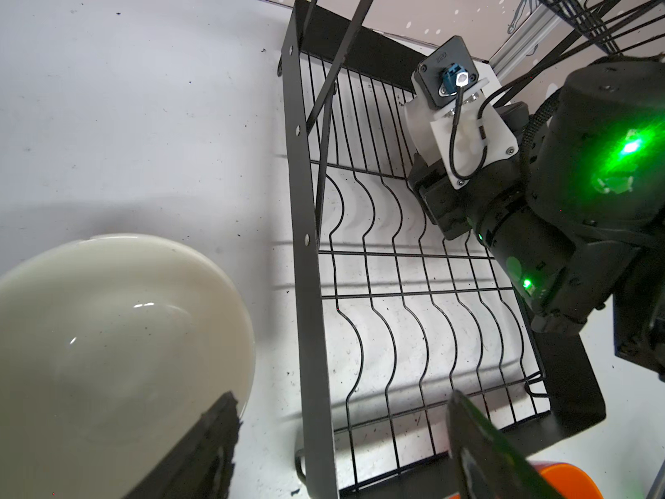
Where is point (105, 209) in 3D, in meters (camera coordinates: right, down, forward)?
(-0.167, -0.027, 0.211)

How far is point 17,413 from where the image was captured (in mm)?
130

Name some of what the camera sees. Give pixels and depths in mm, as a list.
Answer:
- cream bowl (85,345): 162 mm

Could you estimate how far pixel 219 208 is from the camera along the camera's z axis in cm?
24.6

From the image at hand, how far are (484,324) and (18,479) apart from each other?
1.163ft

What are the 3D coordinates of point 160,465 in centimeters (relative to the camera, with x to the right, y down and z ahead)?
(-4.1, 4.8, 6.9)

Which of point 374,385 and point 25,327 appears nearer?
point 25,327

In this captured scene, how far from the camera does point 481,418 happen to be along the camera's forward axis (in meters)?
0.076

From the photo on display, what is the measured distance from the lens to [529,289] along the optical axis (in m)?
0.171

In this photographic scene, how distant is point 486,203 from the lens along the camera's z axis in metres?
0.205

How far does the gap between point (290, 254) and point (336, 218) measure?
0.063 meters

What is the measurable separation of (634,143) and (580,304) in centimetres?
9.1

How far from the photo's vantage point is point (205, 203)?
0.795 ft

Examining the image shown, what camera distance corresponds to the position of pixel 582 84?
0.122 metres

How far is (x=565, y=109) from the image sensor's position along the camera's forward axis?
0.420 ft

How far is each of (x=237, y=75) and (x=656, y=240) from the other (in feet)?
1.177

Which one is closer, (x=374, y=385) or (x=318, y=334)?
(x=318, y=334)

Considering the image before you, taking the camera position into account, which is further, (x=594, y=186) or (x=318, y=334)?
(x=318, y=334)
